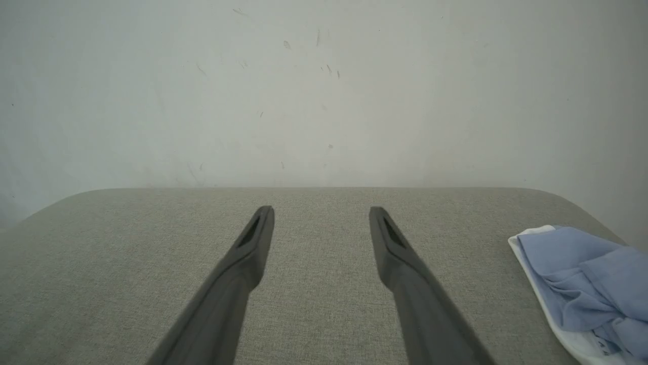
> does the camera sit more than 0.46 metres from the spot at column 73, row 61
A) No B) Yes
B
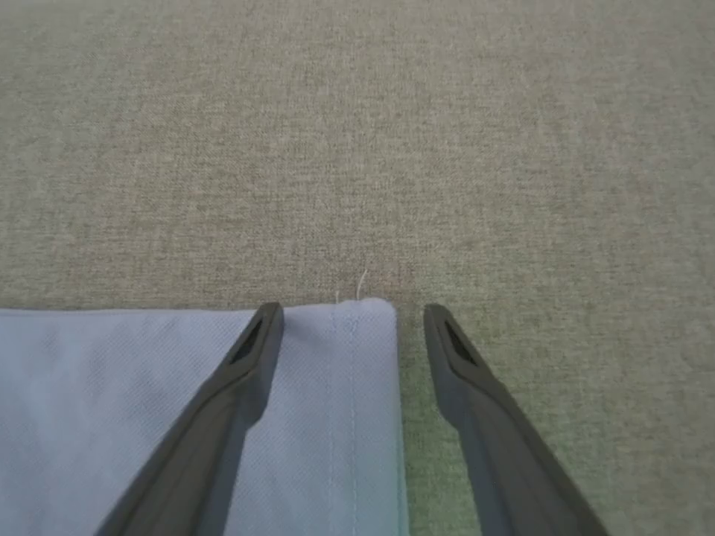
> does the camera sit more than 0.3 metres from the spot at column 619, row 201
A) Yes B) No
B
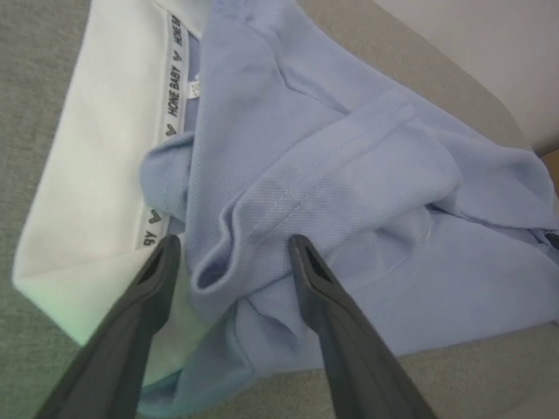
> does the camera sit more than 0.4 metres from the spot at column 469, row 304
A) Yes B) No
B
